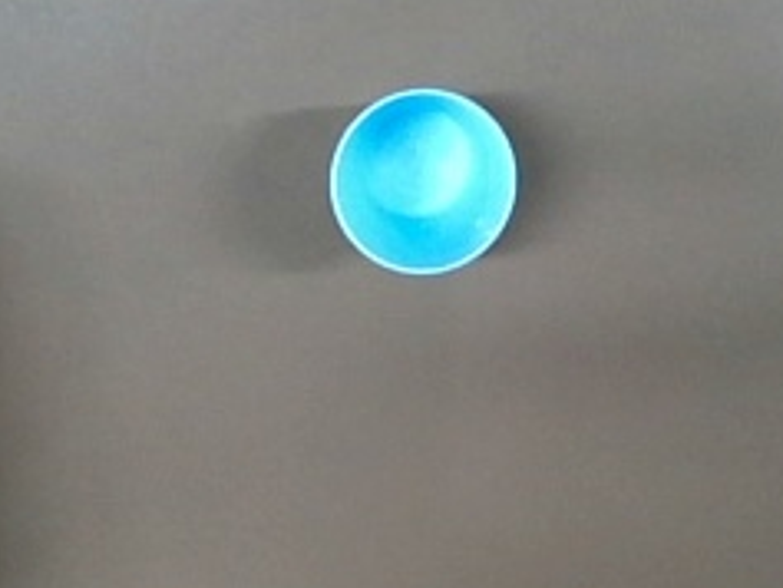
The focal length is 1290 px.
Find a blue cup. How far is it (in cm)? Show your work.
Pixel: (424, 166)
Edges: (424, 90), (424, 272)
Span in the image = 272 - 90 = 182 px
Actual span ≈ 8.2 cm
Depth = focal length × actual span / span in the image = 1290 × 8.2 / 182 = 58.1 cm
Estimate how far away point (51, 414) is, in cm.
64.7
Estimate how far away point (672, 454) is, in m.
0.64
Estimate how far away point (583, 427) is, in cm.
64.0
